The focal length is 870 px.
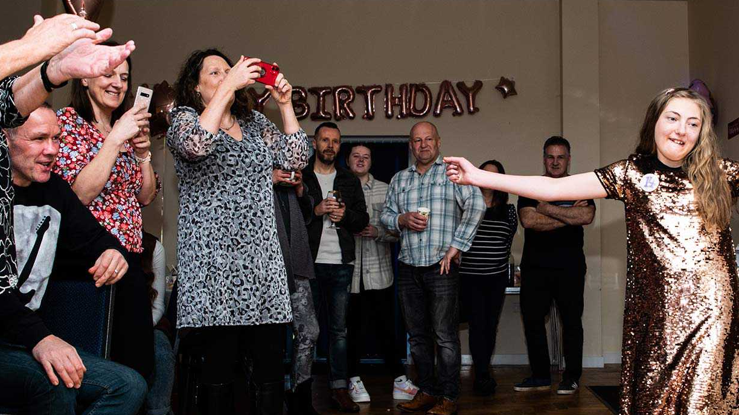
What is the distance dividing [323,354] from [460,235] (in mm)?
3376

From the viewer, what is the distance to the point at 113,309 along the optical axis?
3.05 m

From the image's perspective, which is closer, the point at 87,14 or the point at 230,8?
the point at 87,14

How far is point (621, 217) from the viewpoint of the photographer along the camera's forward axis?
7194 millimetres

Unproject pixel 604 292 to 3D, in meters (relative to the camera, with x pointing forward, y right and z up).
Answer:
(7.16, 1.99, -0.72)

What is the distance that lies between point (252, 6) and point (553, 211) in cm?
362

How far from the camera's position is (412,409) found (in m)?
4.75

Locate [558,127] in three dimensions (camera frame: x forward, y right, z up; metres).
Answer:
(7.40, 1.64, 0.70)

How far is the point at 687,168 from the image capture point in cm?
234

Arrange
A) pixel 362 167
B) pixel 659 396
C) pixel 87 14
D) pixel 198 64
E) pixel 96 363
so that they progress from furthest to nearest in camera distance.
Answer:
pixel 362 167, pixel 87 14, pixel 198 64, pixel 96 363, pixel 659 396

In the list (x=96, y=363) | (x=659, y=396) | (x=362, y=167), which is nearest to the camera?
(x=659, y=396)

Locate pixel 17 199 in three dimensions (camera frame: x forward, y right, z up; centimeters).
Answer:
(267, -99, 2)

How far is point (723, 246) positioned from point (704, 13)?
5.21 m

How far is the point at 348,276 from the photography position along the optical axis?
515cm

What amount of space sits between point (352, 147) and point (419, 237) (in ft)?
6.05

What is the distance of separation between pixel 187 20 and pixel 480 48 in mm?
2538

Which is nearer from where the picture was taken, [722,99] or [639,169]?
[639,169]

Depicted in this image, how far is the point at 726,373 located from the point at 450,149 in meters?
5.35

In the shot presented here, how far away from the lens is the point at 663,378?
226 cm

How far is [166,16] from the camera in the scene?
786cm

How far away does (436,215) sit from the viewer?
4.67m

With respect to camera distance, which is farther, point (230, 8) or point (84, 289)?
point (230, 8)

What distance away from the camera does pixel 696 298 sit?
2259mm
